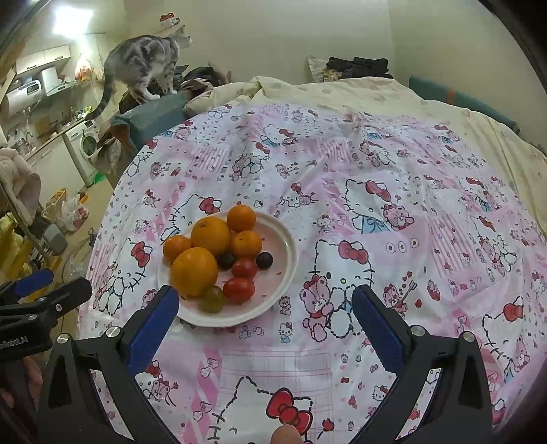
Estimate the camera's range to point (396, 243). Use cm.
26.6 cm from the camera.
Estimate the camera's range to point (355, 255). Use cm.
26.4 cm from the camera.
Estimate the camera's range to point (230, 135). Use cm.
58.2 cm from the camera.
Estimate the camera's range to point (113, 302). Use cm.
23.6 cm from the camera.
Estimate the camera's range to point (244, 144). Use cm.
51.1 cm from the camera.
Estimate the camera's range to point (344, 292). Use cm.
22.9 cm from the camera.
